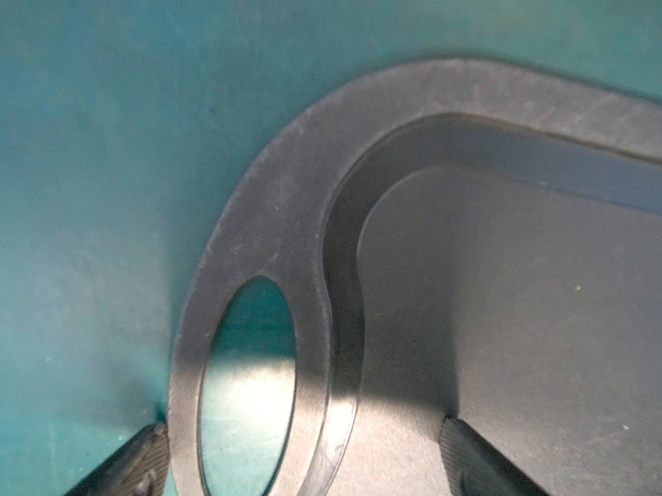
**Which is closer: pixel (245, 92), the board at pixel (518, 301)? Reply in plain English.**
Pixel (245, 92) is closest.

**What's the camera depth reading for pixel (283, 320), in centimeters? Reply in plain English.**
Close to 7.9 centimetres.

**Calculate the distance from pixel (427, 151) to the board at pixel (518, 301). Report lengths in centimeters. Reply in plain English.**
They're about 4.9 centimetres apart.

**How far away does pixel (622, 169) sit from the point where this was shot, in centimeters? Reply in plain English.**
The depth is 7.5 centimetres.

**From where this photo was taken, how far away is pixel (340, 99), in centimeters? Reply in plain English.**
Maybe 6.4 centimetres.

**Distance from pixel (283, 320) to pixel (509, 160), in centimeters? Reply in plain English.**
Close to 6.9 centimetres.

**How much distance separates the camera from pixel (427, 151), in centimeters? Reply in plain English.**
7.0 centimetres, roughly.

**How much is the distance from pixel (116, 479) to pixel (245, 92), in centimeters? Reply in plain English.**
I get 9.3 centimetres.

